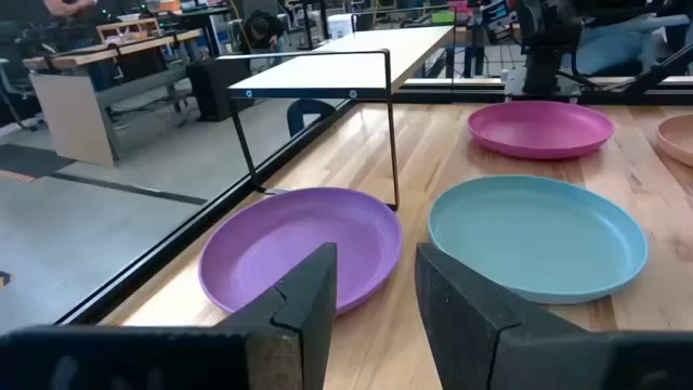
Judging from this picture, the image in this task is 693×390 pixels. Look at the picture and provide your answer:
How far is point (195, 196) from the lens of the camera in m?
2.263

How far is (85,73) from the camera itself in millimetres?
2590

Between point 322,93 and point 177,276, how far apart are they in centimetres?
23.9

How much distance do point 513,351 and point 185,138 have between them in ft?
11.587

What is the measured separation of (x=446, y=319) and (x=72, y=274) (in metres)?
2.222

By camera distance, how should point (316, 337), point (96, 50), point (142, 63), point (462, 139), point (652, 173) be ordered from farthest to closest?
point (142, 63), point (96, 50), point (462, 139), point (652, 173), point (316, 337)

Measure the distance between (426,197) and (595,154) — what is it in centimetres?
25.2

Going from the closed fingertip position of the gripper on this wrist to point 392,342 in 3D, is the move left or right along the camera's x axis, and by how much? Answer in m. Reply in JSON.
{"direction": "right", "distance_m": 0.023}

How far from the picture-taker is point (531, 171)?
454 millimetres

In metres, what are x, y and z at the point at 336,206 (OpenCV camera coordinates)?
(-0.015, 0.009, 0.410)

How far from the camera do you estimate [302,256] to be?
0.359 meters

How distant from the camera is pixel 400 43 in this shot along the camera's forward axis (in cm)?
52.8

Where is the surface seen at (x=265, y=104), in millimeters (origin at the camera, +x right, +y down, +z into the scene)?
(-900, -1014, 3798)

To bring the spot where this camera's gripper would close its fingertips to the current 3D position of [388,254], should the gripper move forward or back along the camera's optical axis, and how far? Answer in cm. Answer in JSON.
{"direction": "forward", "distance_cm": 22.2}

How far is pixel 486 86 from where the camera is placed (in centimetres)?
73.3

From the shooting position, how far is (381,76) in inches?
14.40

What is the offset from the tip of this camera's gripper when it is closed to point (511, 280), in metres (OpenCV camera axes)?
(0.129, 0.051, 0.189)

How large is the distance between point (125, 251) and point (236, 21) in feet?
10.655

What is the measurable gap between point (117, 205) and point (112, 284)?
236.9 centimetres

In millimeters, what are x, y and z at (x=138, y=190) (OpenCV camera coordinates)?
(-1486, -57, 2456)

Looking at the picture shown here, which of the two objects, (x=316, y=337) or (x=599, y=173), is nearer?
(x=316, y=337)

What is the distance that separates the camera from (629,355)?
1.43 inches

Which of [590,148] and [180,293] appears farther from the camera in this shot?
[590,148]

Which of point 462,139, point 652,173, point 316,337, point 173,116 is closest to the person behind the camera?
point 316,337

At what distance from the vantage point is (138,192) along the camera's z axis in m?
2.428

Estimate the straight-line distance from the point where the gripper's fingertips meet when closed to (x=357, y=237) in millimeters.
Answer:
263

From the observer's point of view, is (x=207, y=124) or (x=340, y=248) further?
(x=207, y=124)
